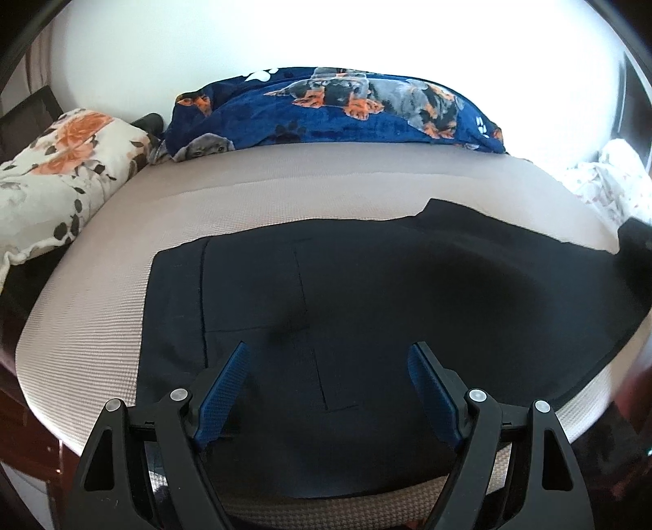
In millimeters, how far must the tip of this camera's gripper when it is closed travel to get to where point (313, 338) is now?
14

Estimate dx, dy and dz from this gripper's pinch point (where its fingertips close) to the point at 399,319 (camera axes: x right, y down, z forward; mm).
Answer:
(46, -9, 22)

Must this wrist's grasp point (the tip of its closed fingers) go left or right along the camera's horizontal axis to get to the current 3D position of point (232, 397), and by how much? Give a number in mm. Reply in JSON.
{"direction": "left", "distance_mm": 40}

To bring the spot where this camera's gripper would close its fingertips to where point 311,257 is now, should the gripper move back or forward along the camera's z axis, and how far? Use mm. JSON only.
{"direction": "forward", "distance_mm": 43}

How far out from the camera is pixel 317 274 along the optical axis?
166 millimetres

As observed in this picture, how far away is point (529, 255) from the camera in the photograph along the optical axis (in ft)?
0.681

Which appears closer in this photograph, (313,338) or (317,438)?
(317,438)

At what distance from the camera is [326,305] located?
0.155 metres

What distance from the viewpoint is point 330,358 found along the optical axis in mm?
138

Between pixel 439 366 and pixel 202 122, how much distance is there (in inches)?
21.66

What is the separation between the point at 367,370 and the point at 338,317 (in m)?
0.037

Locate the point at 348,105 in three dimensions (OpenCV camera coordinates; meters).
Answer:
(0.043, -0.340, 0.417)

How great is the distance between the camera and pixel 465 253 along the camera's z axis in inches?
7.21

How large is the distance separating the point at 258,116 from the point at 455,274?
449 millimetres

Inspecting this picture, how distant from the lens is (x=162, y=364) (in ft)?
0.387

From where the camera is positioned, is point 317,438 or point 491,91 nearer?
point 317,438

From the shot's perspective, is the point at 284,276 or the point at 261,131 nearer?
the point at 284,276

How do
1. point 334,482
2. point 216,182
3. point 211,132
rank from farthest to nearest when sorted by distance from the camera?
point 211,132 > point 216,182 > point 334,482

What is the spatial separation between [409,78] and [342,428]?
0.686 m

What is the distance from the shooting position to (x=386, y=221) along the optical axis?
20.8 centimetres

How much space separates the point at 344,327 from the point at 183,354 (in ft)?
0.322

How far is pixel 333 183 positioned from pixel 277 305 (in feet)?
0.757

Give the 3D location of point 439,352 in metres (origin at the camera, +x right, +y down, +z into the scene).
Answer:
(0.070, 0.046, 0.141)

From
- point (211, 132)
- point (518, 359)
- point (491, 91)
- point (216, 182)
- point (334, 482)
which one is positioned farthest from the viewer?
point (491, 91)

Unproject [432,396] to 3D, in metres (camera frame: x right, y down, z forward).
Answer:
(0.040, 0.045, 0.081)

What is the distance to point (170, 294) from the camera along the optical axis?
144 mm

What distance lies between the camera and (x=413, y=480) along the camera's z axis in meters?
0.095
